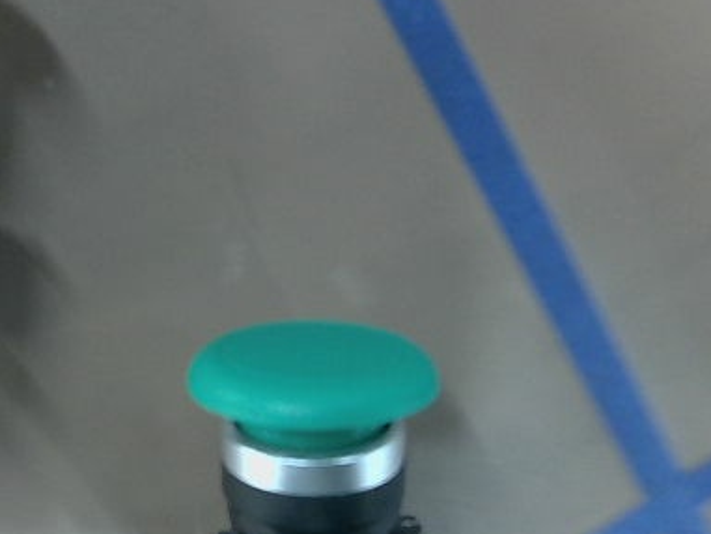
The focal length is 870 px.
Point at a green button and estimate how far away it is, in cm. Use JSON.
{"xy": [308, 387], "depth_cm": 13.0}
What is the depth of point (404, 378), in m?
0.135
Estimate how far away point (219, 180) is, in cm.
16.0
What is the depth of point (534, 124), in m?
0.166
